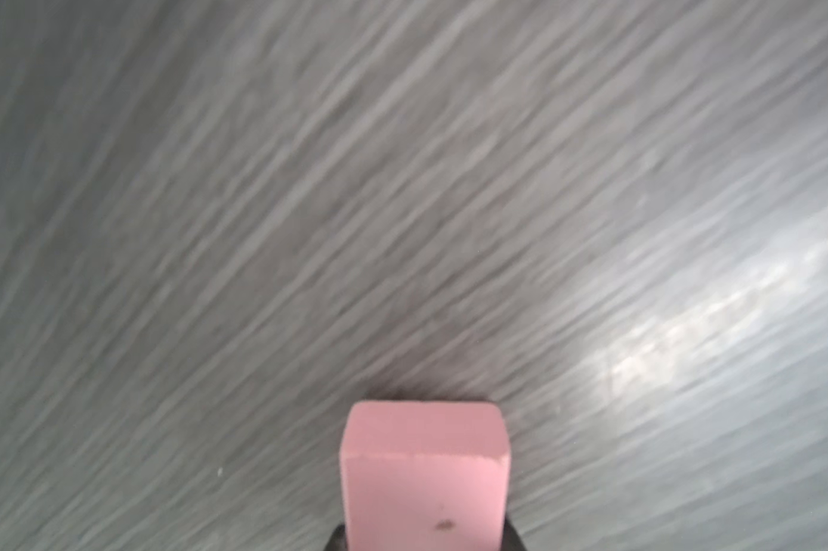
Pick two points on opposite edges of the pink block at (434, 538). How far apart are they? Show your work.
Actual size: about 2.9 cm
Edges: (346, 537), (500, 539)
Apparent size = sqrt((500 - 346)^2 + (539 - 537)^2) = 154 px
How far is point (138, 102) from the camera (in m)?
0.065
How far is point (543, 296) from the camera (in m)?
0.069
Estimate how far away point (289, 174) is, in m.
0.066
